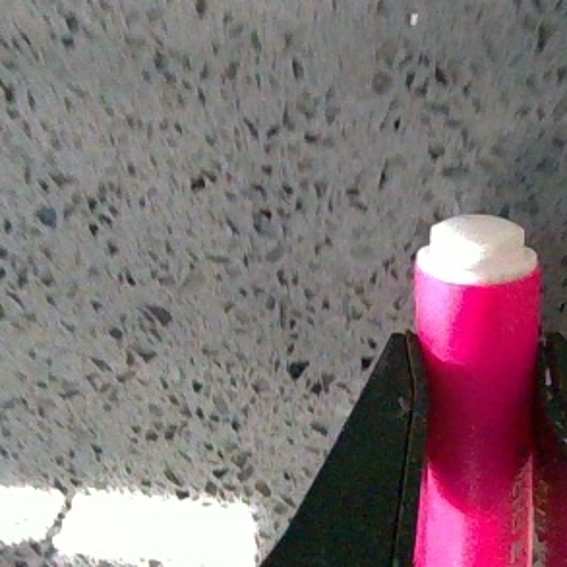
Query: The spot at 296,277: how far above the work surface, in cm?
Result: 0.0 cm
